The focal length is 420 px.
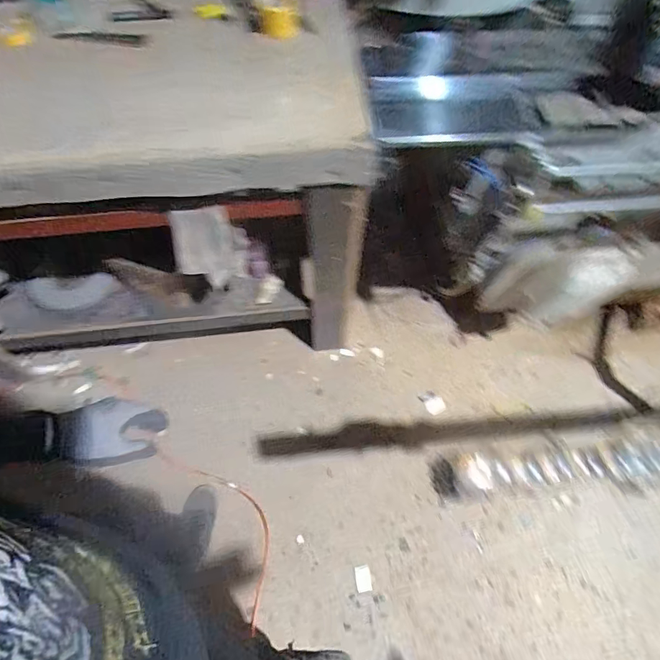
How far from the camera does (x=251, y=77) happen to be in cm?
75.4

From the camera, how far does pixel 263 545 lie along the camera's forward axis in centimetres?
128.7

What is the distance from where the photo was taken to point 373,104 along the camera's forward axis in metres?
0.754

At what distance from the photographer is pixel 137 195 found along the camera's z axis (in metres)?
0.759

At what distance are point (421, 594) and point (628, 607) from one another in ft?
1.902

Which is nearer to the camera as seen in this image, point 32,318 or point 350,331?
point 32,318

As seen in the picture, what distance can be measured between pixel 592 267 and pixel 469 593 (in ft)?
3.331

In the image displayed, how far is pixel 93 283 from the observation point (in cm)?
123.6

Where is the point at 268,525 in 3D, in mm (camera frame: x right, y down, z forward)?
(-191, 608, 1308)

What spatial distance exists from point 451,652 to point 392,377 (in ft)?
2.723

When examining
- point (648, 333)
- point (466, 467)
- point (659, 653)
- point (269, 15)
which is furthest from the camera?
point (648, 333)

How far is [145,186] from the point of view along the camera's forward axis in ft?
2.436

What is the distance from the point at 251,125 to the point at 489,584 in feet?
4.603

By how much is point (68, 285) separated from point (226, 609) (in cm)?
105.5

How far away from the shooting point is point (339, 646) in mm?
1194

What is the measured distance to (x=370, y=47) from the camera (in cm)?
78.0

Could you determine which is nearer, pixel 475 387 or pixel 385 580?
pixel 385 580

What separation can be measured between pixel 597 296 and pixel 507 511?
0.708 meters

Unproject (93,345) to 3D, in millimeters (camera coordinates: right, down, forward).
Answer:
(-843, 55, 1492)

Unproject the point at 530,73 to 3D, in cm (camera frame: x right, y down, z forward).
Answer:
(36.9, -47.1, 76.6)

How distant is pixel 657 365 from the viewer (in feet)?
5.079

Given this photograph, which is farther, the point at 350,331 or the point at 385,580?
the point at 350,331

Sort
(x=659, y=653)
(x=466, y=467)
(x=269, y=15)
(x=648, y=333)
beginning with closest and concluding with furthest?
1. (x=466, y=467)
2. (x=269, y=15)
3. (x=659, y=653)
4. (x=648, y=333)
